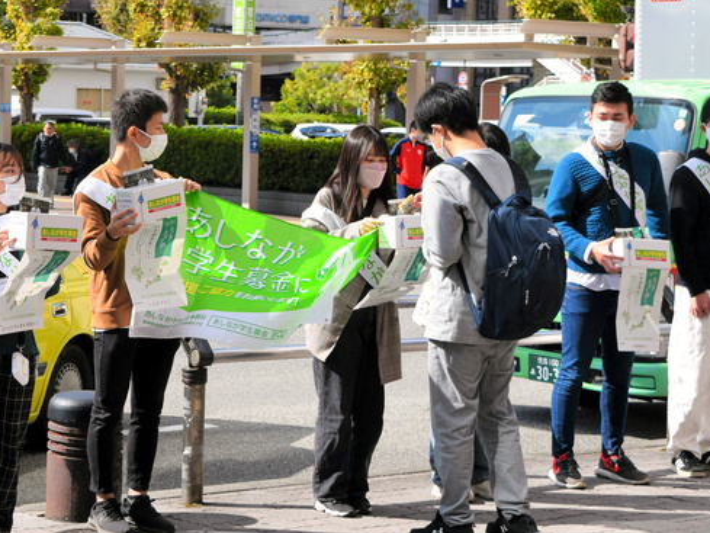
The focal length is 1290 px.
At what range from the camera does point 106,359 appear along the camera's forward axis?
5659mm

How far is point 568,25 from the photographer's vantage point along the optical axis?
677 inches

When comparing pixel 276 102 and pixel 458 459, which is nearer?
pixel 458 459

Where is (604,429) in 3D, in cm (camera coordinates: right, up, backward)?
(141, -92, -722)

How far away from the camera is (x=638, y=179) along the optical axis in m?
7.13

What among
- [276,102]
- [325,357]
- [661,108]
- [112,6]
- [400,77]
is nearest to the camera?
[325,357]

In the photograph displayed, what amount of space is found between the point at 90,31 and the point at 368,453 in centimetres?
4788

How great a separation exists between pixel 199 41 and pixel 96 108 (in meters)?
37.0

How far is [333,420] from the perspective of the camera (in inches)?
247

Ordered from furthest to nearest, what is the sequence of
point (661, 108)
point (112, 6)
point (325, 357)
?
point (112, 6), point (661, 108), point (325, 357)

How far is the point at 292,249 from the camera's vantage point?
630cm

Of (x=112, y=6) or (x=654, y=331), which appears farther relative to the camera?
(x=112, y=6)

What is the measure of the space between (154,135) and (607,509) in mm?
3000

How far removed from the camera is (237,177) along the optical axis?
30.7 meters

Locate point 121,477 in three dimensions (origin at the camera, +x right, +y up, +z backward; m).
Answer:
(-1.10, -0.99, -6.04)

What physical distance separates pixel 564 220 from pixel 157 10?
30.1m

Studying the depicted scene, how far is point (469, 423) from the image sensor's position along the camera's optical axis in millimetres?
5756

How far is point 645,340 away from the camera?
6.79 m

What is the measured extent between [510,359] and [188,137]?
26.2 meters

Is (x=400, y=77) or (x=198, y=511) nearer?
(x=198, y=511)

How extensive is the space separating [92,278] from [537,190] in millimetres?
4583

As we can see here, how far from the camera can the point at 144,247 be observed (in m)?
5.62

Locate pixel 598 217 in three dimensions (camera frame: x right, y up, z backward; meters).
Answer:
(1.31, 0.27, -6.90)
